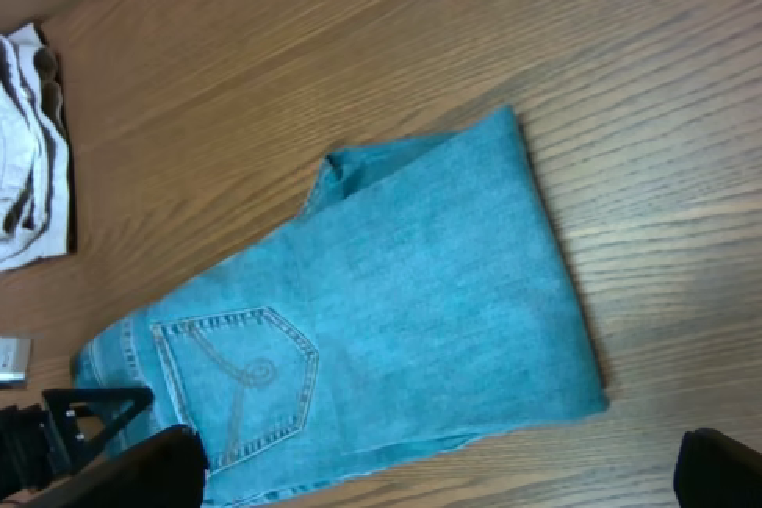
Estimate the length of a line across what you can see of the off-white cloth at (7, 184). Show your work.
Real size ≈ 25.2 cm
Edge pixels: (7, 38), (7, 269)
Size in pixels = 269 - 38 = 231 px
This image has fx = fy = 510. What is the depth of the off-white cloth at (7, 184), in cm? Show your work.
Depth = focal length × real size / size in pixels = 510 × 25.2 / 231 = 55.6 cm
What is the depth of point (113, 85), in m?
0.530
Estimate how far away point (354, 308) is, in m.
0.367
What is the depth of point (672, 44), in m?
0.323
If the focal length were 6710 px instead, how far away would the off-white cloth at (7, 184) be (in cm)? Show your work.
Depth = focal length × real size / size in pixels = 6710 × 25.2 / 231 = 732.0 cm
